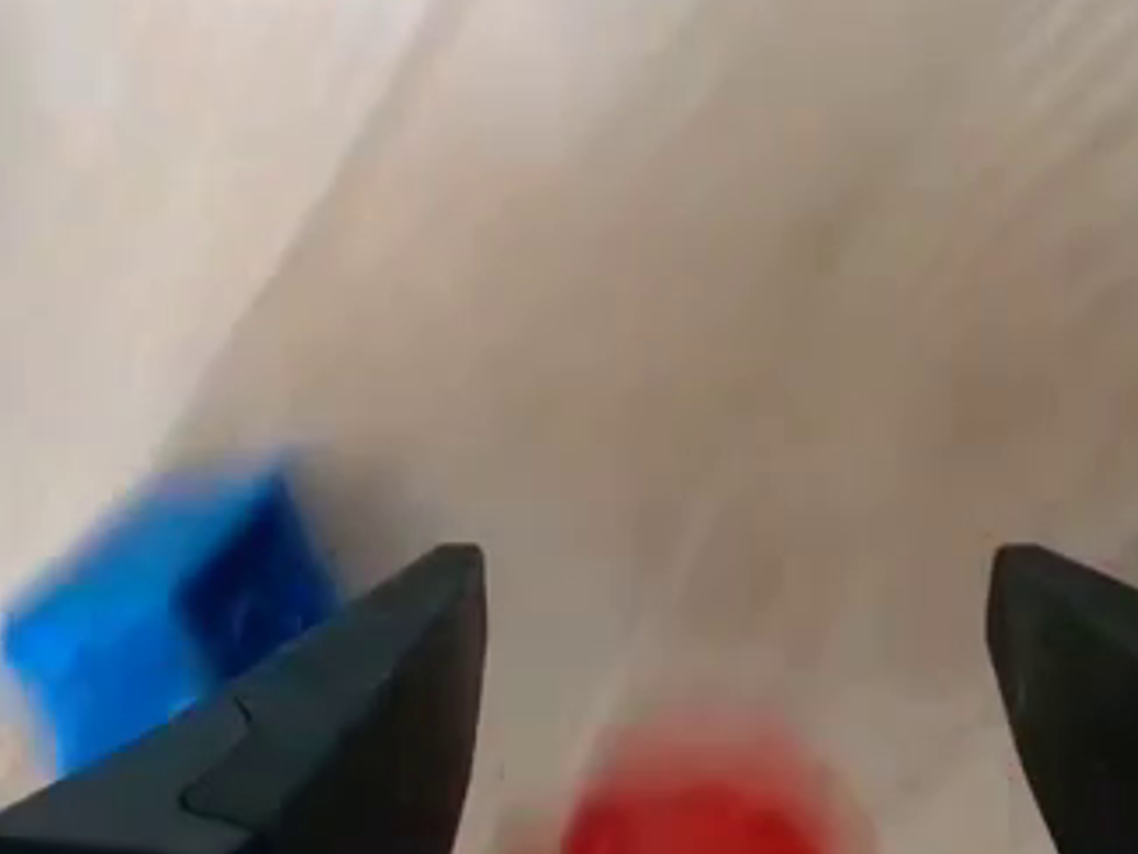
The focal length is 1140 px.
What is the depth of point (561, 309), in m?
0.125
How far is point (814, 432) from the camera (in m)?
0.127
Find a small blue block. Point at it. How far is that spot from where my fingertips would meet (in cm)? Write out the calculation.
Where the fingertips would meet: at (731, 611), depth ≈ 11.0 cm
Small blue block: at (190, 589), depth ≈ 11.2 cm
Ahead = object depth − fingertip depth = 11.2 − 11.0 = 0.2 cm
Right of the fingertips ≈ -5.3 cm
Down from the fingertips ≈ -0.2 cm
Total distance = √(ahead² + right² + down²) = √(0.2² + (-5.3)² + (-0.2)²) = 5.3 cm
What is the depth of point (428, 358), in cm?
12.8
